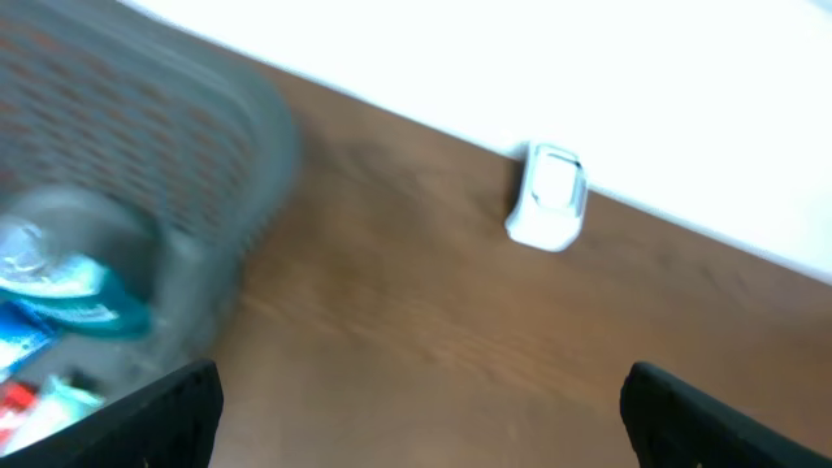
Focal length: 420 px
the translucent teal bottle @ (53, 280) camera depth ... 10.5 inches
the translucent teal bottle @ (53, 280) left/right from fingers ... 9.1 inches left
